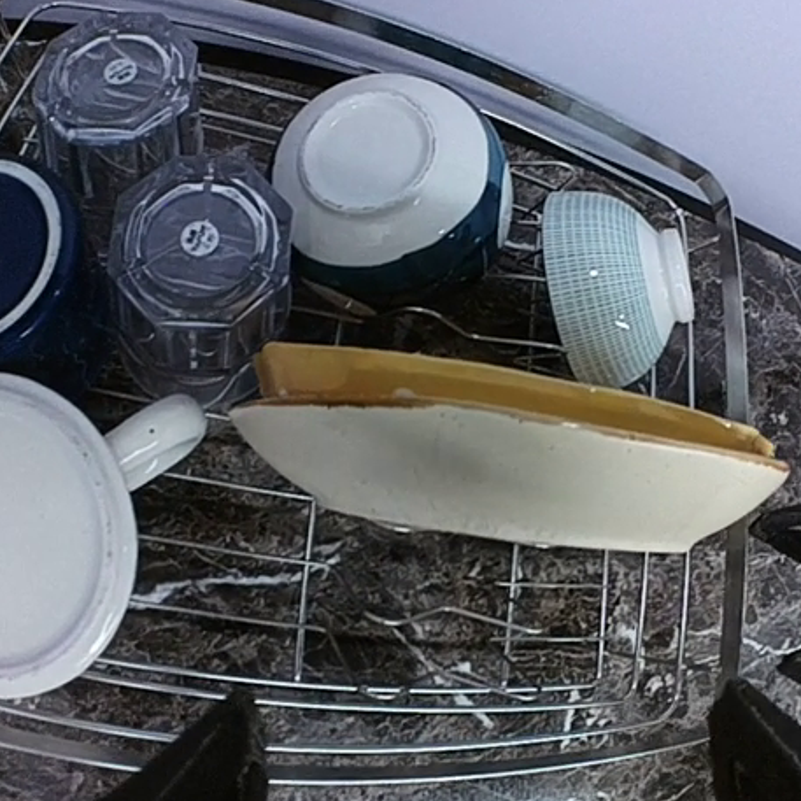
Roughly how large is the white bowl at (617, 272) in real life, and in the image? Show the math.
True size ≈ 9.2 cm
Edges: (604, 195), (635, 378)
Apparent size = √((635 - 604)² + (378 - 195)²) = 186 px
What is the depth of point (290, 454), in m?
0.156
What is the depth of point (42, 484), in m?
0.148
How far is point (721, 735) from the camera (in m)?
0.091
